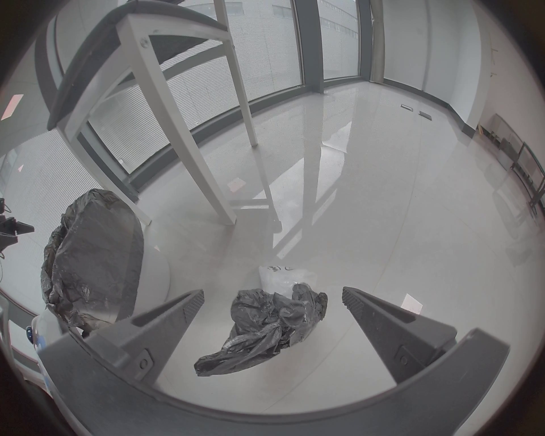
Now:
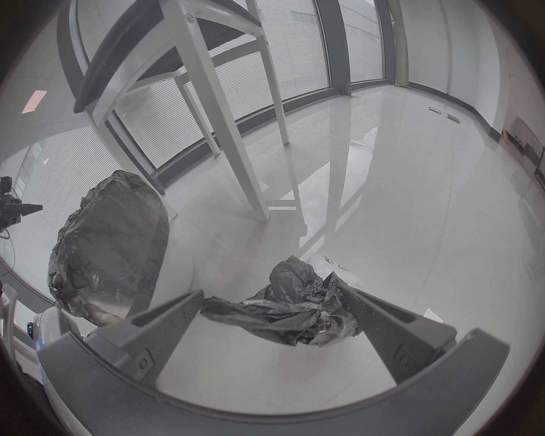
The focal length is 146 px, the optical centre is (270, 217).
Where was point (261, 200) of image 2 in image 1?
[226, 206]
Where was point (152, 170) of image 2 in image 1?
[124, 176]
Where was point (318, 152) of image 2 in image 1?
[286, 153]
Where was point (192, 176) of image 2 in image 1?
[165, 180]
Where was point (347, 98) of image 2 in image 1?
[320, 96]
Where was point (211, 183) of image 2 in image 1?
[183, 188]
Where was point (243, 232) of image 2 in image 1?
[214, 235]
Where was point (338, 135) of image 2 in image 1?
[306, 135]
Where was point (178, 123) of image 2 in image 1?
[148, 126]
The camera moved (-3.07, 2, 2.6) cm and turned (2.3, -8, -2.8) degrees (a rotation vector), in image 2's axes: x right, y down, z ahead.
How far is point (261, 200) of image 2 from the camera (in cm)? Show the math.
Match in image 1: (226, 206)
Lens distortion: small
Without the rotation = (226, 206) rotated by (-2.3, 8, 2.8) degrees = (248, 211)
Shift in x = 248 - 261 = -13 px
Pixels from centre = 248 - 270 = -22 px
Depth = (focal length * move right - pixels from centre * move ahead) / shift = (146 * (-3.07) - (-22) * 2.6) / (-13) = (-448.22 - (-57.2)) / (-13) = -391.02 / (-13) = 30.1 cm
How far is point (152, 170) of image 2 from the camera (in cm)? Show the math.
Match in image 1: (124, 176)
Lens distortion: too large to triangulate
Estimated depth: about 54.1 cm
